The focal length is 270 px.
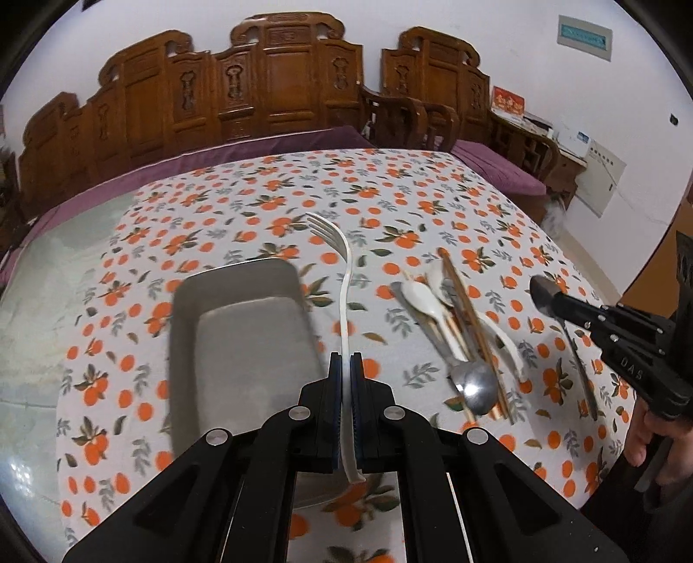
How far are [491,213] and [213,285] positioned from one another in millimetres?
492

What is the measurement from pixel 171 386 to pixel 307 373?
11.8 cm

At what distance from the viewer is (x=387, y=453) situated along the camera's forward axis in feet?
0.225

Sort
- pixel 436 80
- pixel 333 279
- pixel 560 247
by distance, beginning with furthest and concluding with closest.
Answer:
1. pixel 560 247
2. pixel 436 80
3. pixel 333 279

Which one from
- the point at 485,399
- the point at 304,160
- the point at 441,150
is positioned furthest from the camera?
the point at 441,150

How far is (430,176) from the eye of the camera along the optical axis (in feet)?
1.728

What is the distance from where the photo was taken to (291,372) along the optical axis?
8.96 inches

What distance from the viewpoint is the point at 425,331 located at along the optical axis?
0.268 metres

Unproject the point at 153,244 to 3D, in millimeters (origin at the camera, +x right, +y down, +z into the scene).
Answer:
(-304, -80, 335)

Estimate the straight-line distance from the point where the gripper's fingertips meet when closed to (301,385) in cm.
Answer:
10.7

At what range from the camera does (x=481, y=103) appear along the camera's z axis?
1.116 m

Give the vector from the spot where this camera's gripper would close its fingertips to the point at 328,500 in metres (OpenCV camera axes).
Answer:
(-0.013, 0.122, 0.028)

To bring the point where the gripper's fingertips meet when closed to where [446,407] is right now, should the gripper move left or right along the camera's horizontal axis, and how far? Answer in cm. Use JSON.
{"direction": "right", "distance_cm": 9.2}

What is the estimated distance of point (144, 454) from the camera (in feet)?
0.510

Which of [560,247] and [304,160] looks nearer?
[304,160]

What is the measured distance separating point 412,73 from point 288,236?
4.223 ft

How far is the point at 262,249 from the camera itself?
0.334 meters

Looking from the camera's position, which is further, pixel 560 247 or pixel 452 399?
pixel 560 247

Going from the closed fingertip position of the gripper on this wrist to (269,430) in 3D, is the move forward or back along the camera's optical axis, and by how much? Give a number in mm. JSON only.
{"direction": "back", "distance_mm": 59}

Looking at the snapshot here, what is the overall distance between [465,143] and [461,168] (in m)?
0.800

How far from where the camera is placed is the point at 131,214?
0.394m

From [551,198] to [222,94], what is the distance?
1.898 m

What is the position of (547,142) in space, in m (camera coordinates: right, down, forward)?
(0.967, -0.730, 0.842)

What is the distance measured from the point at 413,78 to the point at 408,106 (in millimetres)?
627

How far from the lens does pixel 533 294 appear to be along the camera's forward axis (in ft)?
0.617

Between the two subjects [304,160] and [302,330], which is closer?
[302,330]

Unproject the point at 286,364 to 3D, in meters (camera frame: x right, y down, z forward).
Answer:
(-0.054, 0.063, 0.232)
